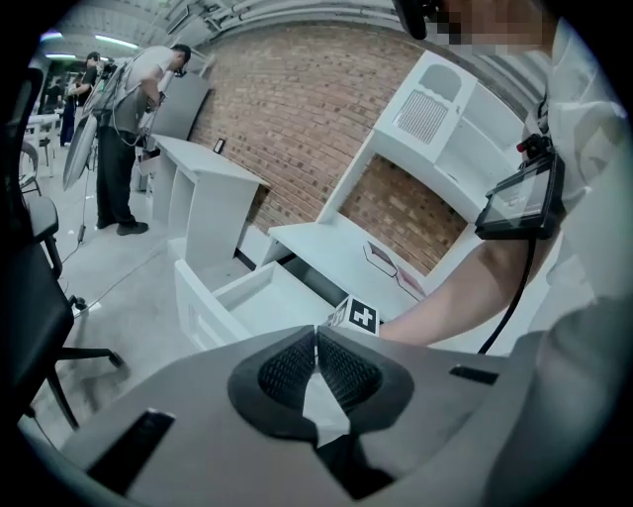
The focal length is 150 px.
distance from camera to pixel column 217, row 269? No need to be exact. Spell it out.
One thousand eighty-six millimetres
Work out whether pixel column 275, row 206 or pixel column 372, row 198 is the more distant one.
Pixel column 275, row 206
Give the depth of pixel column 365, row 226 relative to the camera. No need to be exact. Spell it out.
Nine hundred twenty-one millimetres
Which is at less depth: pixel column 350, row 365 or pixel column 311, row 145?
Pixel column 350, row 365
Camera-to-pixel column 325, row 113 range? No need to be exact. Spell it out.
Eight hundred thirteen millimetres
